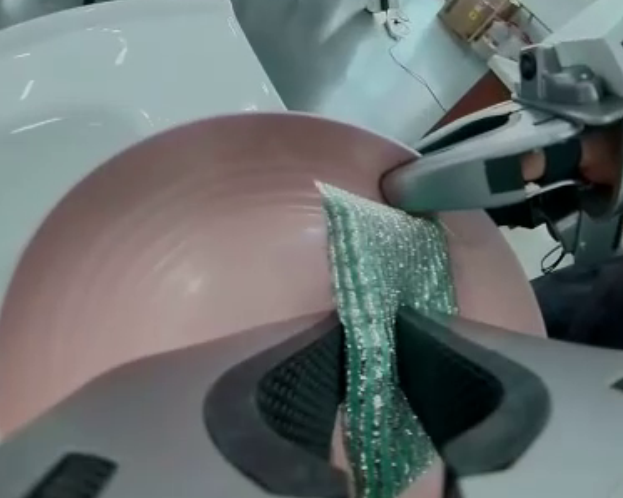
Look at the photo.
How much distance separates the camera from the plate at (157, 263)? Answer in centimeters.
11.3 cm
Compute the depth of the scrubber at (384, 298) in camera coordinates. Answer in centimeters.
10.9 cm
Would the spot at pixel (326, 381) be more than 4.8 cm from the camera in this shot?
Yep
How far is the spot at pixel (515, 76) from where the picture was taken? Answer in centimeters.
40.8 cm
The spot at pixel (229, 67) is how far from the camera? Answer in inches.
6.4 in
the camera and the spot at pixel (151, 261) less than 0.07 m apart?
Nope
